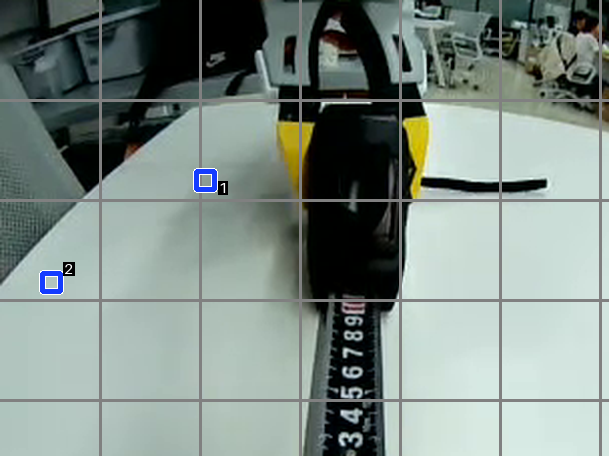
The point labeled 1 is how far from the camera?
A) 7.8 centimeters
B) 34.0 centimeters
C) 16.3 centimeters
B
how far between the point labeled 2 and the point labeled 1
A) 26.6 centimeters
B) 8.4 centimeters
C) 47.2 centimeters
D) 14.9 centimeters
D
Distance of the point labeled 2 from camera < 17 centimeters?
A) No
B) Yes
A
